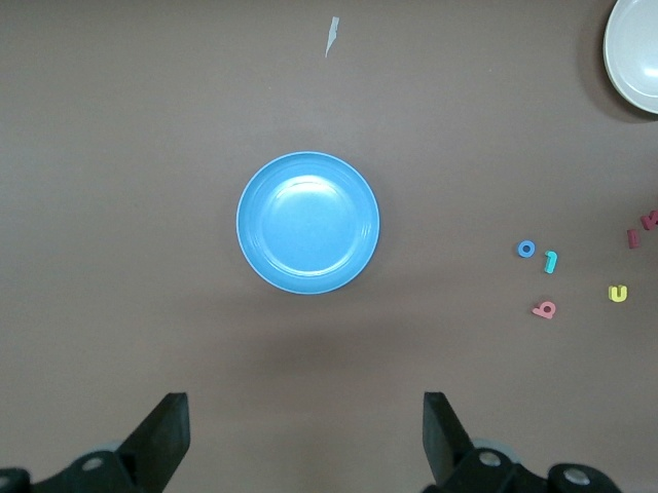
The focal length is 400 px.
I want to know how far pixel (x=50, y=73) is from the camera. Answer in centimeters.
53.9 cm
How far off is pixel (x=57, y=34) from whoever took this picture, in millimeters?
533 mm
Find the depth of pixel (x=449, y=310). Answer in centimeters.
59.5 cm
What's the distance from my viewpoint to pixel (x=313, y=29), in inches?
21.3 in
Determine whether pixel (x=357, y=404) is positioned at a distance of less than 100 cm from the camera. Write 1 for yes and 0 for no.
1
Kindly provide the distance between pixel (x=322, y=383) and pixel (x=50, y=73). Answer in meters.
0.581 m
